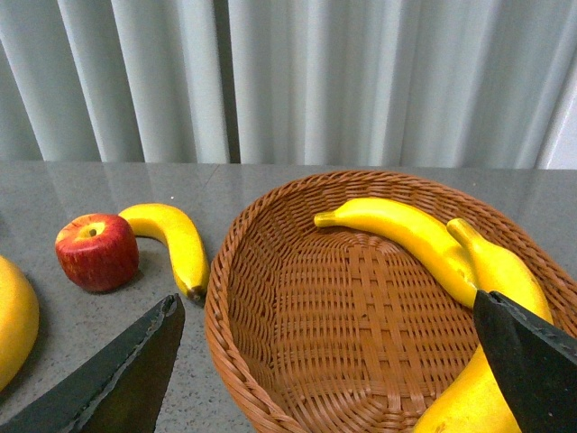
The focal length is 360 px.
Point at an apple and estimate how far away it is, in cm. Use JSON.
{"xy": [96, 248], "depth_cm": 31.2}
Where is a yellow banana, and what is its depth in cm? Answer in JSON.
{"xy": [389, 218], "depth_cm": 36.8}
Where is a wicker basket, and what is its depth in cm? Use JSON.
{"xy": [335, 334], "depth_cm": 27.7}
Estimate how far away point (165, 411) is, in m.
0.233
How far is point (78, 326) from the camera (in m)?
0.300
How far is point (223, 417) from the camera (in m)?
0.229
